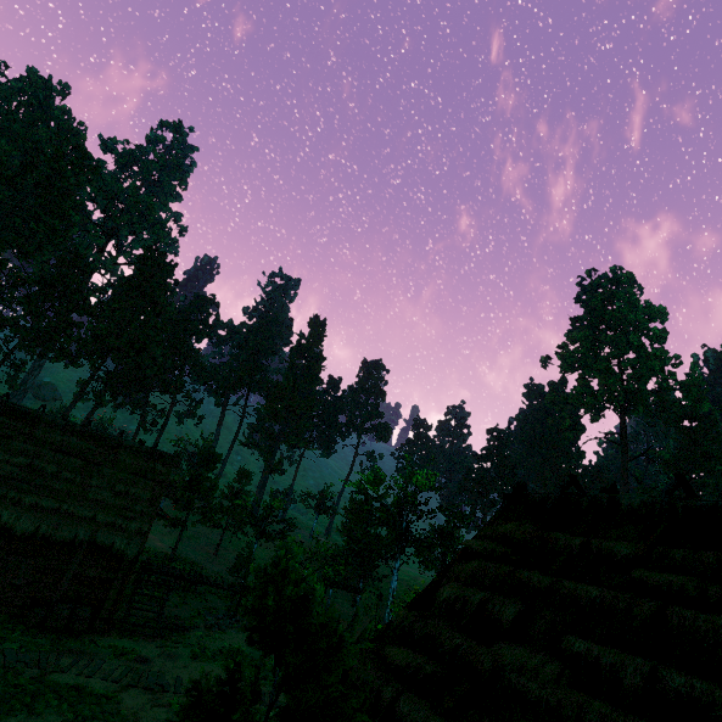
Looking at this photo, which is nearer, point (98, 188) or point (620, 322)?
point (98, 188)

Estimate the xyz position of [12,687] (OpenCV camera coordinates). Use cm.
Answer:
(-981, 917, 1093)

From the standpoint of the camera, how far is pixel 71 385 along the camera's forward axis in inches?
3063

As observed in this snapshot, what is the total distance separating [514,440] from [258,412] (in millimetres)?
43550

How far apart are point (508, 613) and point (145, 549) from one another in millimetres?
34271

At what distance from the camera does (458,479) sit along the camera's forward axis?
73960mm

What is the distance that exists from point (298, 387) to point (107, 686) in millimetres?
47592

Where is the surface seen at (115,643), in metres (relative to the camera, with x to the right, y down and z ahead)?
(-10.02, 11.48, 15.87)

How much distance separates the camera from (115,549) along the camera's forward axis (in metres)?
17.1

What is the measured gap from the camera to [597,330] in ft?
203

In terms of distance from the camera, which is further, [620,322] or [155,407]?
[620,322]

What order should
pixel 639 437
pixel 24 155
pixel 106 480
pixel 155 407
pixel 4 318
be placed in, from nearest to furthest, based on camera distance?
pixel 106 480
pixel 4 318
pixel 155 407
pixel 24 155
pixel 639 437

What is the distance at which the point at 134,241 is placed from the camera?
59485mm

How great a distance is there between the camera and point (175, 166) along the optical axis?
6599 centimetres

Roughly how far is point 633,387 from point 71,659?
60.5 meters

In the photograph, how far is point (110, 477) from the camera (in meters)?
19.5

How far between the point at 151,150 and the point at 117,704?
7821cm

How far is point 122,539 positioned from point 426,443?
2211 inches

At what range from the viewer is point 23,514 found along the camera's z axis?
52.4 feet

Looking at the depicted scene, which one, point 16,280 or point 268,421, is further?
point 268,421

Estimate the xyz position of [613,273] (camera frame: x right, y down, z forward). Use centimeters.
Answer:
(4007, -1400, 6284)

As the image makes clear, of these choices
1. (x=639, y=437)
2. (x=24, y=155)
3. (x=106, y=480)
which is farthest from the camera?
(x=639, y=437)

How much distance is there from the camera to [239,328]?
228ft
